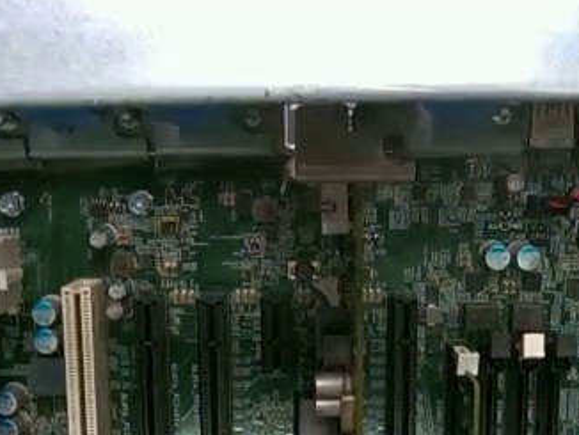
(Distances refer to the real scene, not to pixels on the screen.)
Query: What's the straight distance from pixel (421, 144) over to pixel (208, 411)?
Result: 14.7 cm
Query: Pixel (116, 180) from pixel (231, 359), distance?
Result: 6.9 cm
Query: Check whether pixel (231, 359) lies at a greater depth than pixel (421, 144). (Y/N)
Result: Y
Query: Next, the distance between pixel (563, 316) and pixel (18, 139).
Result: 17.9 cm
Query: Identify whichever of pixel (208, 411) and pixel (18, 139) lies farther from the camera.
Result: Pixel (208, 411)
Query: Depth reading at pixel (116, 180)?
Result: 22.8 cm
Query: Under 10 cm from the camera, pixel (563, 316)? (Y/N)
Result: N
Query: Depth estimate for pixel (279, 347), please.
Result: 22.4 cm
